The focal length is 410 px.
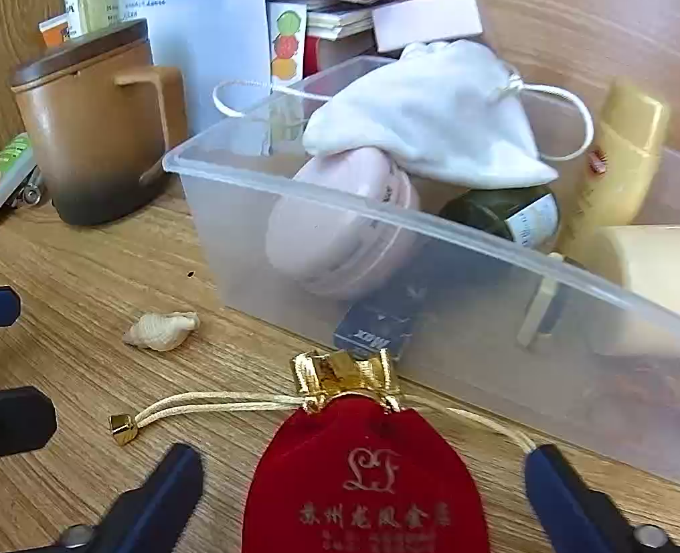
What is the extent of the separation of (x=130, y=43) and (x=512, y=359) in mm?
234

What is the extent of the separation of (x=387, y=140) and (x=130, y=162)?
154mm

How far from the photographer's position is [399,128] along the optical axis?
0.148m

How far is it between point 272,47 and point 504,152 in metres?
0.166

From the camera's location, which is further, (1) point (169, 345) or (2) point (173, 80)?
(2) point (173, 80)

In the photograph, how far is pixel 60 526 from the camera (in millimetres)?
103

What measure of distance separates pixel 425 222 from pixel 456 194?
0.081 meters

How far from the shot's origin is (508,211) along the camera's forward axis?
16.0cm

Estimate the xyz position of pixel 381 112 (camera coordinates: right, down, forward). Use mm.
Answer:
(15, -62, 147)

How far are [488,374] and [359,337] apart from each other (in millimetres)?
47

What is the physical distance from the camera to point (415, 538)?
0.323ft

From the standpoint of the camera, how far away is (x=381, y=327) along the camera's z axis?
0.447 ft

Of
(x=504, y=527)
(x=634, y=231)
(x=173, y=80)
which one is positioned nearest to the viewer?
(x=504, y=527)

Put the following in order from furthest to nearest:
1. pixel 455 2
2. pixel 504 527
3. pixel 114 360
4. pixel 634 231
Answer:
1. pixel 455 2
2. pixel 114 360
3. pixel 634 231
4. pixel 504 527

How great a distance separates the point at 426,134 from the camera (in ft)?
0.498

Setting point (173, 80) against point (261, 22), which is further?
point (261, 22)

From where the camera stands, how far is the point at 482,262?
9.7 cm

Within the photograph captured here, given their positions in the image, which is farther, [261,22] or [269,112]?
[261,22]

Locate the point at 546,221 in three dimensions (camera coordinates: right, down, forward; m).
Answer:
(0.091, -0.027, 0.168)

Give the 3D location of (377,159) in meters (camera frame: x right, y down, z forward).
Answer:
(0.013, -0.042, 0.145)

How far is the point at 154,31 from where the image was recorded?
257mm

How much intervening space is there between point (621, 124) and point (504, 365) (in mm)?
119

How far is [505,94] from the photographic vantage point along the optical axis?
0.156 m
